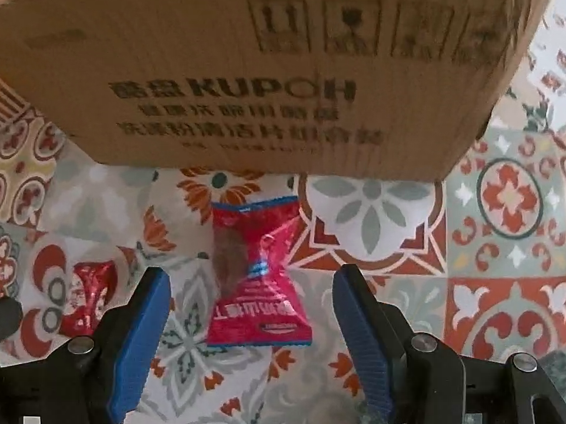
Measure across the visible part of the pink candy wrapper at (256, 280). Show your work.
Physical size ≈ 7.2 cm
Endpoints: (253, 203), (259, 344)
Size in pixels = √((259 − 253)² + (344 − 203)²) = 141 px
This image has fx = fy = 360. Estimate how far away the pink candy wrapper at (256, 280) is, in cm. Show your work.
Distance = focal length × physical size / size in pixels = 360 × 7.2 / 141 = 18.4 cm
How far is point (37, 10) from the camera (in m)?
0.107
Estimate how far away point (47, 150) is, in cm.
26.9
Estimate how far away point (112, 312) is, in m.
0.093
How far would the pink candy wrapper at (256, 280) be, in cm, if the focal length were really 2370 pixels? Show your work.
Distance = focal length × physical size / size in pixels = 2370 × 7.2 / 141 = 121.0 cm
